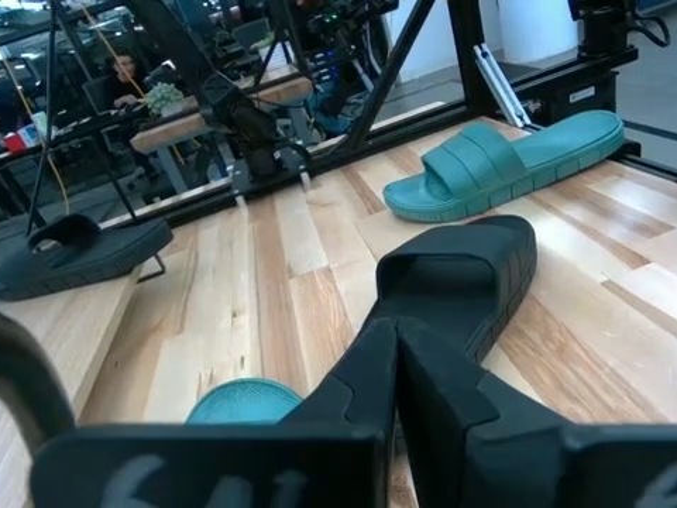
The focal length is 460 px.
**Can you tell how far the point at x=113, y=363 is from the camera?
[A] 0.441 metres
[B] 0.277 metres**
[A] 0.441 metres

**what is distance of the point at x=274, y=242 to the camera
[A] 0.571 metres
[B] 0.363 metres**
[A] 0.571 metres

**the point at x=504, y=249 further from lens than the point at x=350, y=339
[A] Yes
[B] No**
[B] No

**depth check: the point at x=340, y=411 vs the point at x=652, y=136, which is farther
[A] the point at x=652, y=136
[B] the point at x=340, y=411**
[A] the point at x=652, y=136

**What is the direct line distance between the point at x=504, y=249 and the point at x=350, y=339?
[A] 0.068 metres
[B] 0.137 metres
[C] 0.017 metres
[D] 0.034 metres**
[B] 0.137 metres

**The point at x=230, y=400: less than 0.2 metres from camera?
[A] Yes
[B] No**
[B] No

